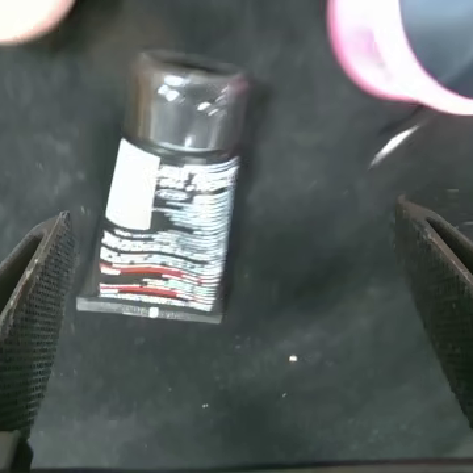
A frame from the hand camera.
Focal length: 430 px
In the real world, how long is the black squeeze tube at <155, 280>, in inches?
5.1
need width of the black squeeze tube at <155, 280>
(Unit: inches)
1.9
